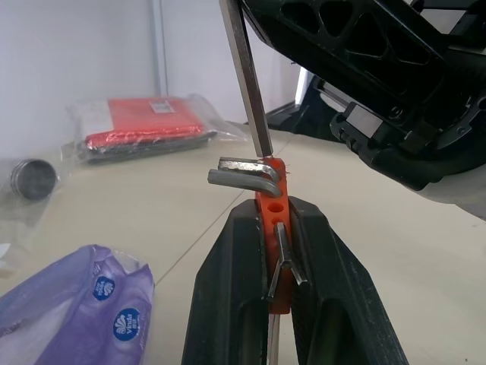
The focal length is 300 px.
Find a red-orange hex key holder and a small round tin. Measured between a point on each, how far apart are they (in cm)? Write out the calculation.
Red-orange hex key holder: at (275, 228), depth: about 7.7 cm
Small round tin: at (34, 179), depth: about 42.6 cm
Difference in the image plane: about 30.5 cm
Depth difference = 42.6 - 7.7 = 34.9 cm
Total distance = sqrt(difference in the image plane^2 + depth difference^2) = sqrt(30.5^2 + 34.9^2) = 46.3 cm
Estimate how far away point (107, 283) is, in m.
0.247
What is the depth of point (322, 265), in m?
0.063
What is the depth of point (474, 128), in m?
0.083
